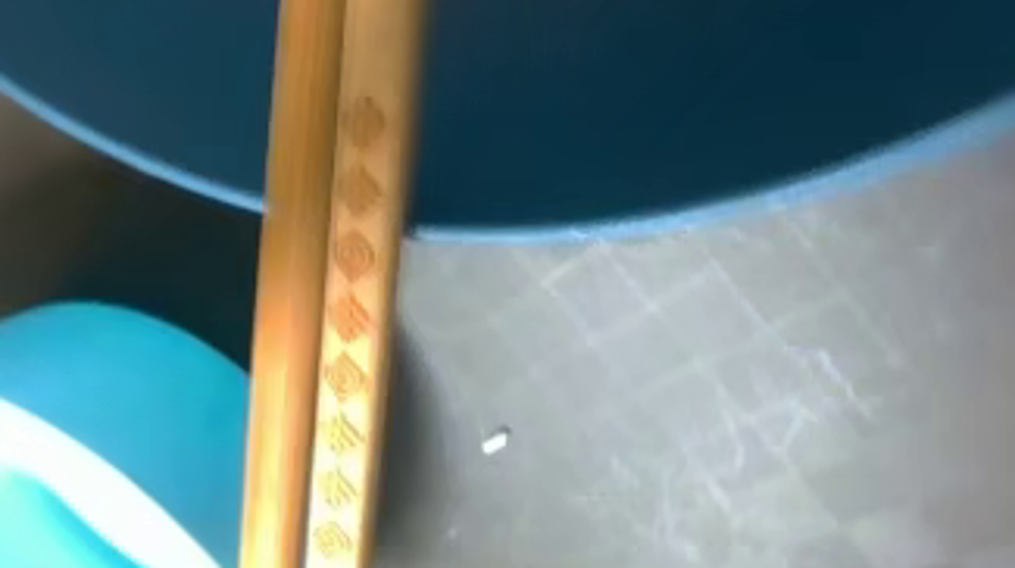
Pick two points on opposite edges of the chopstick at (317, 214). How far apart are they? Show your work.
Real size: about 1.5 cm
Endpoints: (268, 211), (405, 222)
Apparent size = sqrt((405 - 268)^2 + (222 - 211)^2) = 137 px
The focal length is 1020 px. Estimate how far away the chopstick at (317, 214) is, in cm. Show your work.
Distance = focal length * real size / apparent size = 1020 * 1.5 / 137 = 11.2 cm
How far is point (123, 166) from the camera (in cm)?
19.3
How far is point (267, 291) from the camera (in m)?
0.11
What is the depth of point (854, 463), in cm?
15.9
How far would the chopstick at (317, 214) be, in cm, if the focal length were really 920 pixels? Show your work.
Distance = focal length * real size / apparent size = 920 * 1.5 / 137 = 10.1 cm
